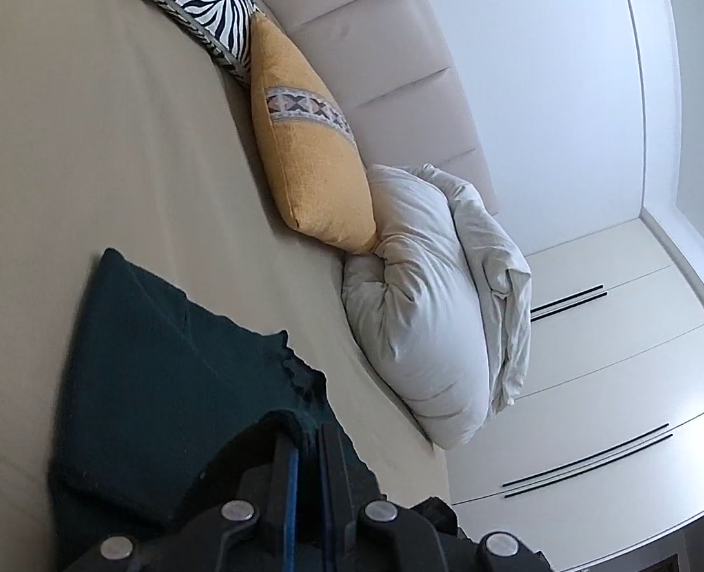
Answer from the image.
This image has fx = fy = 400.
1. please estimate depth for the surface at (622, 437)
I'd estimate 144.3 cm.
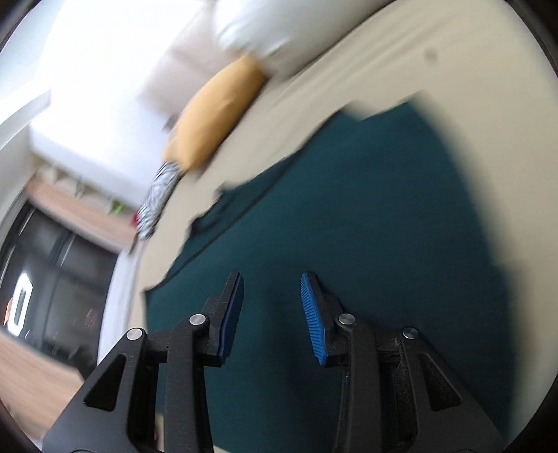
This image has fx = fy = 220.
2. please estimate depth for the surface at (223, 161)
I'd estimate 34.8 cm.
